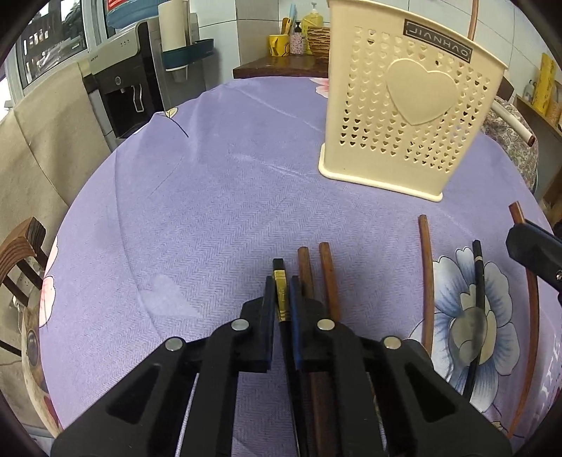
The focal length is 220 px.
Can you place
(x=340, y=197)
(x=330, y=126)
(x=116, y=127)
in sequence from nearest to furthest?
(x=330, y=126)
(x=340, y=197)
(x=116, y=127)

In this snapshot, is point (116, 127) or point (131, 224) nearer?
point (131, 224)

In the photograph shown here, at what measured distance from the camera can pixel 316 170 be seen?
196 millimetres

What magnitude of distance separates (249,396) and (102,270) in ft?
0.488

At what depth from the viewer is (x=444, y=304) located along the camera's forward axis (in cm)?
11.3

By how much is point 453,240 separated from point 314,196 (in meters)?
0.133

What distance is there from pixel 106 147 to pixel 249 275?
922 mm

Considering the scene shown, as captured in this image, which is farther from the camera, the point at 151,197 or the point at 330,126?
the point at 151,197

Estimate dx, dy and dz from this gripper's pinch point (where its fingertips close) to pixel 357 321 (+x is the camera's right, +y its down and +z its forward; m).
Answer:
(0.046, 0.021, -0.017)

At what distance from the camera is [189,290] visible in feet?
0.416

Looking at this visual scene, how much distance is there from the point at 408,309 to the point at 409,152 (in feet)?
0.400

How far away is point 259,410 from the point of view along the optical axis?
0.274ft

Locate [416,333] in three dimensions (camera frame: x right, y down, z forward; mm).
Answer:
(85, 67, 105)

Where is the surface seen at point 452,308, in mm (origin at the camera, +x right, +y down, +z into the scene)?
(123, 58, 110)

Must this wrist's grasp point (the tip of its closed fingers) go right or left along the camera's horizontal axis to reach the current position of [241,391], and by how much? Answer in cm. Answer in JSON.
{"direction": "left", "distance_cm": 2.1}

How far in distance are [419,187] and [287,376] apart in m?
0.189

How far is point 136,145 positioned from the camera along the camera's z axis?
0.244 m

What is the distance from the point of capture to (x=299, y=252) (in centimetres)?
14.0

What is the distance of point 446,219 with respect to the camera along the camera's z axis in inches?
6.26

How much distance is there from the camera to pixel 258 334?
0.244 ft

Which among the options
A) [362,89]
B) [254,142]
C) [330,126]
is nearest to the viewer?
[362,89]

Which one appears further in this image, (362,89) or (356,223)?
(356,223)

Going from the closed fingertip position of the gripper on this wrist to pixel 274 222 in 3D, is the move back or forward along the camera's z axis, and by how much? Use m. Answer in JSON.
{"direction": "forward", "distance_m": 0.029}

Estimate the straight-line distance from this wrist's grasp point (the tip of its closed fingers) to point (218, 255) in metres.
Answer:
0.047

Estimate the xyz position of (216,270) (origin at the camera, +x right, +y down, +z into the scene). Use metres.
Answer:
(-0.043, 0.028, 0.136)

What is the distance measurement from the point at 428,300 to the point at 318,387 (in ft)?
0.295

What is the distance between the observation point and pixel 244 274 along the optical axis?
135mm
